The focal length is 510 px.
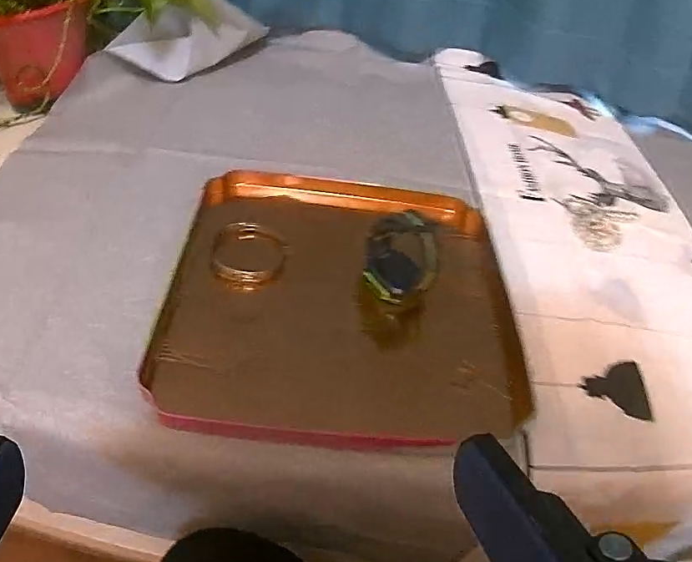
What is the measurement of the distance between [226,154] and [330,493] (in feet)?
1.159

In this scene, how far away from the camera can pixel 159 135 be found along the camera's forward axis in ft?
1.708

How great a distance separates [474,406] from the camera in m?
0.326

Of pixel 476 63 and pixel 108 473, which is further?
pixel 476 63

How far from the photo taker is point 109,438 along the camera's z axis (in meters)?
0.276

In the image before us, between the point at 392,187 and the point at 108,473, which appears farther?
the point at 392,187

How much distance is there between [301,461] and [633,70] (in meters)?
0.777

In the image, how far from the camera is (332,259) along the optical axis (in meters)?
0.410

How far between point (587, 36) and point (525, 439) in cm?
65.8

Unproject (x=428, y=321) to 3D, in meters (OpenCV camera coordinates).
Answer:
(0.062, 0.029, 0.377)

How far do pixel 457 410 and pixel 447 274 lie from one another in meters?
0.129

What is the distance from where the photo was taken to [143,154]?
491 mm

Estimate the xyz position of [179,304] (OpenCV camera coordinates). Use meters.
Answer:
(-0.119, 0.017, 0.355)

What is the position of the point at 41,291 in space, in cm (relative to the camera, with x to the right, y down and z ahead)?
(-23.0, 0.8, 34.3)

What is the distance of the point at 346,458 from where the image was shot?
0.941ft

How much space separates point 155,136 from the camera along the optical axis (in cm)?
51.7

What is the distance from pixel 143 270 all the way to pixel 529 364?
29.9 centimetres

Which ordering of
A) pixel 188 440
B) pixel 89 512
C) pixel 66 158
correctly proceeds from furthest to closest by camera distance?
pixel 66 158, pixel 89 512, pixel 188 440

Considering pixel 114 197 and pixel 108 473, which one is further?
pixel 114 197

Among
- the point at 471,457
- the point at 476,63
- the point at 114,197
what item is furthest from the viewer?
the point at 476,63

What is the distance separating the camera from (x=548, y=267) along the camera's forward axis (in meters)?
0.441

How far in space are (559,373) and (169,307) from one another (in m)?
0.287

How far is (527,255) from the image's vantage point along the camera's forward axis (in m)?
0.449
